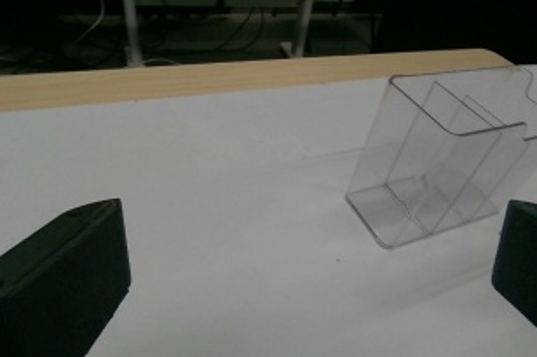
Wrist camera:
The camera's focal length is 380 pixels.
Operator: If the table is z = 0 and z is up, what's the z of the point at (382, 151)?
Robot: 5.9 centimeters.
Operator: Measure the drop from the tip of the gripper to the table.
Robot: 11.9 centimeters.
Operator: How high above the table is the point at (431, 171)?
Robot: 7.2 centimeters.
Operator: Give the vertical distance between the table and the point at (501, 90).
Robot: 8.7 centimeters.
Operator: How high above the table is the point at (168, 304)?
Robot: 0.0 centimeters.
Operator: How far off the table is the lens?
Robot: 20.4 centimeters.
